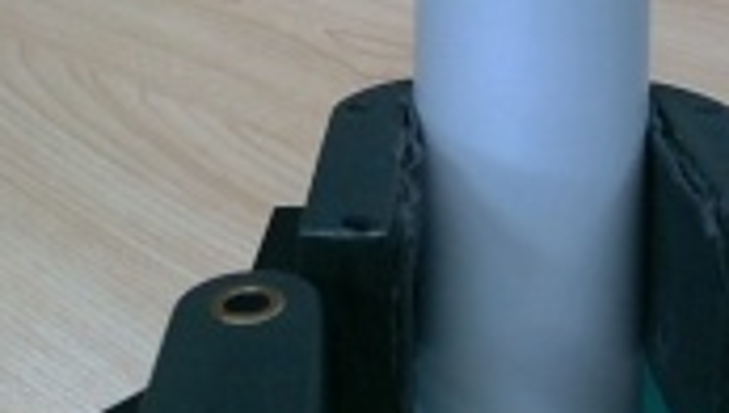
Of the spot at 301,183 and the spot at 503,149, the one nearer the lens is the spot at 503,149.
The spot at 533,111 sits 8.6 cm from the camera.
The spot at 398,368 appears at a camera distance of 7.7 cm.
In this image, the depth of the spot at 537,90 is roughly 8.6 cm.
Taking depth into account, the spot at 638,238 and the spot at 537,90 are 1.9 cm apart.
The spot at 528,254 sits 8.8 cm from the camera.
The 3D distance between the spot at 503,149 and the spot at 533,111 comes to 0.5 cm.
